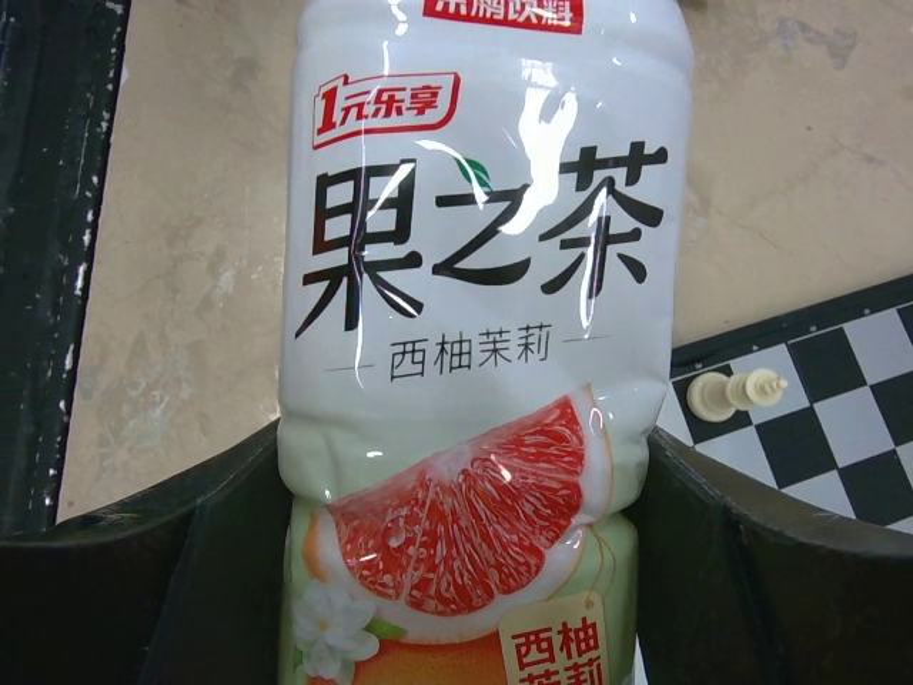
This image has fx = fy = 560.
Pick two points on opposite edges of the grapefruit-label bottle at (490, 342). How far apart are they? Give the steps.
True span: about 6.9 cm
Edge pixels: (285, 333), (668, 350)
Span in the image = sqrt((668 - 285)^2 + (350 - 333)^2) = 383 px
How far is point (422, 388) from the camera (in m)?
0.093
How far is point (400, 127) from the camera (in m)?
0.090
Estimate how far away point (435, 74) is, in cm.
8.9
